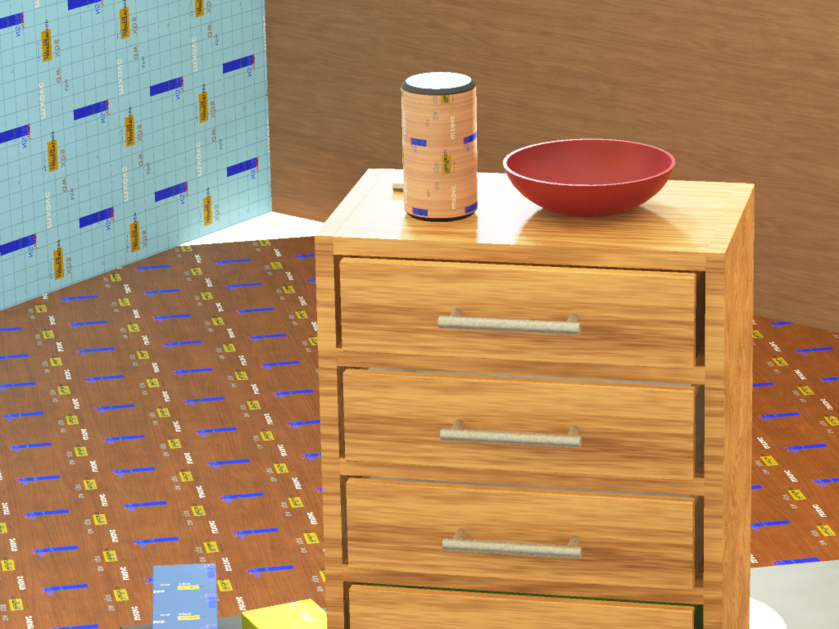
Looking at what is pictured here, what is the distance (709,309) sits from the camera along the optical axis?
299.0cm

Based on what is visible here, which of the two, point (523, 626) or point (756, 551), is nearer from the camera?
point (523, 626)

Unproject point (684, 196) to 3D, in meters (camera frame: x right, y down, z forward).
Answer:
(0.239, -0.106, 3.136)

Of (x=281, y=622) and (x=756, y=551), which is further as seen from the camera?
(x=756, y=551)

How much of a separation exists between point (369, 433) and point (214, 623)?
0.416 metres

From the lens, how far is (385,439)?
307.9 cm

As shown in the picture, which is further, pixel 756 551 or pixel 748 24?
pixel 748 24

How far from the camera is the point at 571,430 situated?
302.5cm

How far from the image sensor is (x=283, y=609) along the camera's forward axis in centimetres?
353.4

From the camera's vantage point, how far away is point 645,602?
3298 mm

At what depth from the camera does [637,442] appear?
3.030 meters

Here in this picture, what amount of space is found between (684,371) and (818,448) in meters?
3.709

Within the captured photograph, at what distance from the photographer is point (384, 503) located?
309.9cm

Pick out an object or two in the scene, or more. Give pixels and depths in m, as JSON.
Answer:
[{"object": "bowl", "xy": [589, 175], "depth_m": 3.161}]

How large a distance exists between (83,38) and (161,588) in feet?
13.977

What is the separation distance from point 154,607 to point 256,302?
4165 mm

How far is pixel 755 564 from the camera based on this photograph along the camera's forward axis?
6132 mm

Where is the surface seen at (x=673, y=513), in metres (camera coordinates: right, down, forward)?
(0.222, 0.174, 3.044)
